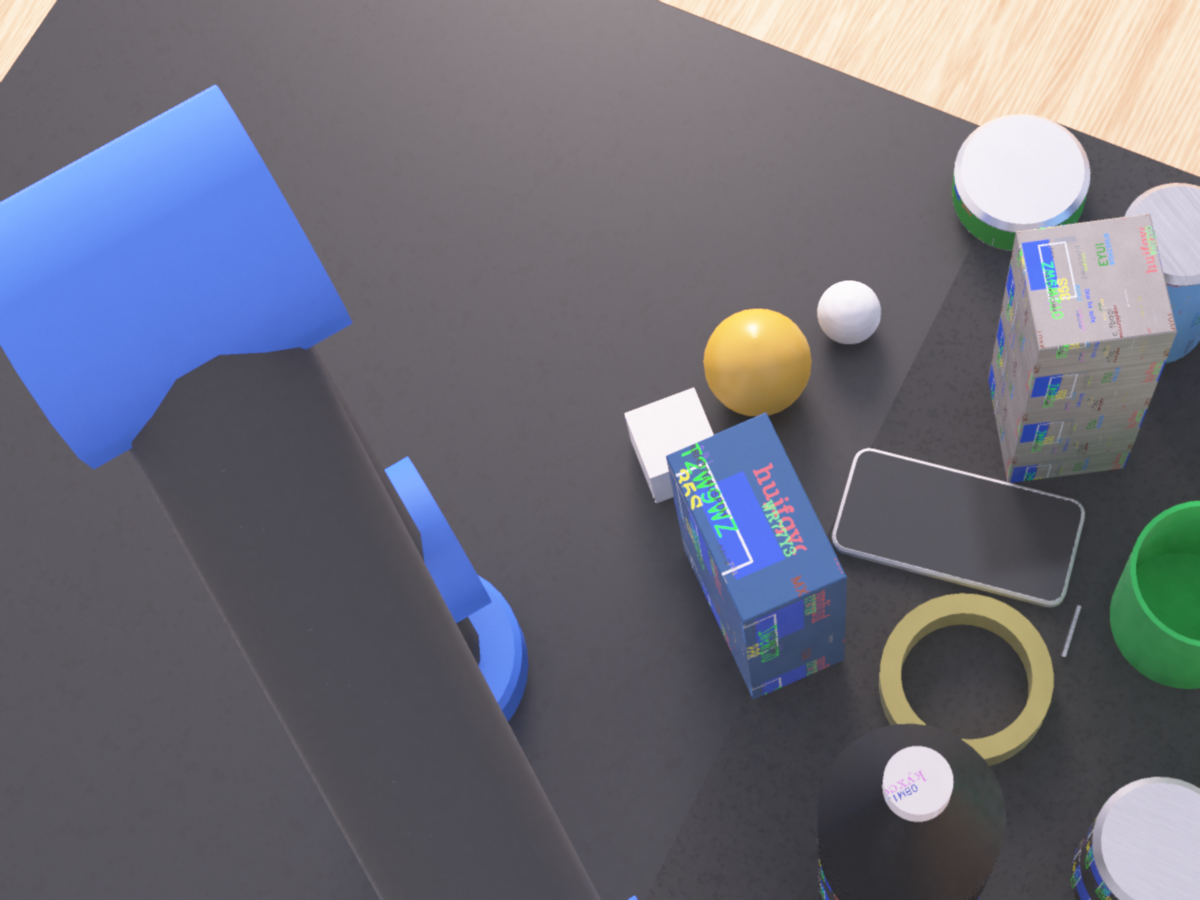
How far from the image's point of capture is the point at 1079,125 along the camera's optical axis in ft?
6.769

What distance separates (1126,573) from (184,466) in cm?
66.7

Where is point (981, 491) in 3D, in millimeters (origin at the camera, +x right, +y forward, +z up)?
(233, 1250, -25)

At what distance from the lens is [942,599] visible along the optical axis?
121.2 cm

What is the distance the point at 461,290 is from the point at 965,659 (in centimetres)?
40.6

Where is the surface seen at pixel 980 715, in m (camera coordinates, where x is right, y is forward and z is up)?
(0.225, 1.209, -0.157)

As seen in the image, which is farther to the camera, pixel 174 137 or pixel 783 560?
pixel 783 560

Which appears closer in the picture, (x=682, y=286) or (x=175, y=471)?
(x=175, y=471)

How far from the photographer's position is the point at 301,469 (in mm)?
657

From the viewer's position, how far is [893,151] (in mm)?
1351

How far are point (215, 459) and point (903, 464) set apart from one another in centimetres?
68.7

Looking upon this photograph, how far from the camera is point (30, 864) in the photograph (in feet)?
4.058

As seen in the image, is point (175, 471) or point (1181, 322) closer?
point (175, 471)

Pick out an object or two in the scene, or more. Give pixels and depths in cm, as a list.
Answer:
- box (1079,346): 107.1 cm

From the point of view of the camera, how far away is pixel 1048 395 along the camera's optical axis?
1.131 metres

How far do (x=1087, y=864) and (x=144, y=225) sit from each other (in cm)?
68.3

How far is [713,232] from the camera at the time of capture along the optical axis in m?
1.343

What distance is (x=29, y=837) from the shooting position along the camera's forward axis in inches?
48.93
